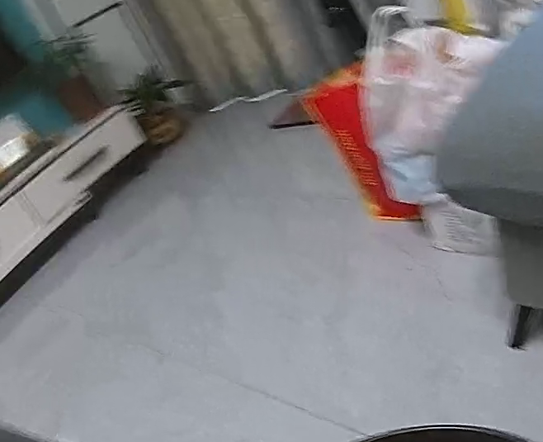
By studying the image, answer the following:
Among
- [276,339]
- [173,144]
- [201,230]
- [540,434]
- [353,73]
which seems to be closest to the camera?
[540,434]

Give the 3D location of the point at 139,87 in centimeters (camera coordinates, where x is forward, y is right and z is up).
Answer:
(244.0, -64.9, 68.9)

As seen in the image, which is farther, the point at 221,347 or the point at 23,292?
the point at 23,292

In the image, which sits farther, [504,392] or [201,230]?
[201,230]

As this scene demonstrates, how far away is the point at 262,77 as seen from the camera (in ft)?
8.040

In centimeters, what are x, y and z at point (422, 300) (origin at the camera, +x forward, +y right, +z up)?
(92.0, 28.5, -14.2)

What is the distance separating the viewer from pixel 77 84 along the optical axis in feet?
7.156

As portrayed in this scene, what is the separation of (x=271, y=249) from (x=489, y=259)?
0.556 m

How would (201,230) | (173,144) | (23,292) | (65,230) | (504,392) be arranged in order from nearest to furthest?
(504,392)
(201,230)
(23,292)
(65,230)
(173,144)

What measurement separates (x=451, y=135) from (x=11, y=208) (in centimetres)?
172.7

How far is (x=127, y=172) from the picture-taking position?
2.330 m

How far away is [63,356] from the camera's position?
1289 millimetres

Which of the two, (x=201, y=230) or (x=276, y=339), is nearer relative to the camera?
(x=276, y=339)

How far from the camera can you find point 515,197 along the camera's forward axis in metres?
0.515

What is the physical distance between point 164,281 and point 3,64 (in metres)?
1.401

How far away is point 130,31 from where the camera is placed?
245.9 centimetres

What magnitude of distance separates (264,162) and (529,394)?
1.293 metres

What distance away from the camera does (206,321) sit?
1.136 m

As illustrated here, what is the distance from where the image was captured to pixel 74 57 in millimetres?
2218

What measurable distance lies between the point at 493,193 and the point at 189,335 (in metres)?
0.789

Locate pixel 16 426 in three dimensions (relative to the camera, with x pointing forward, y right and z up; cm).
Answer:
(110.3, -65.6, -49.7)

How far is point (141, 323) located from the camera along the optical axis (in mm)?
1256

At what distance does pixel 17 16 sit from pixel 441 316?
2.203 meters
